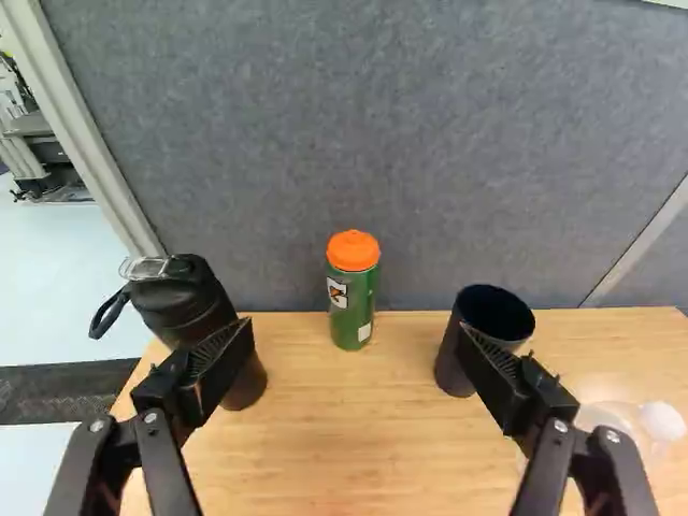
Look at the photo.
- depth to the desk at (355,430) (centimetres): 35.8
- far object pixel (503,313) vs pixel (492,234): pixel (492,234)
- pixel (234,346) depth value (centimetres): 15.5
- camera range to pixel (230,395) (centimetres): 34.2
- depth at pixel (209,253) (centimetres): 43.7
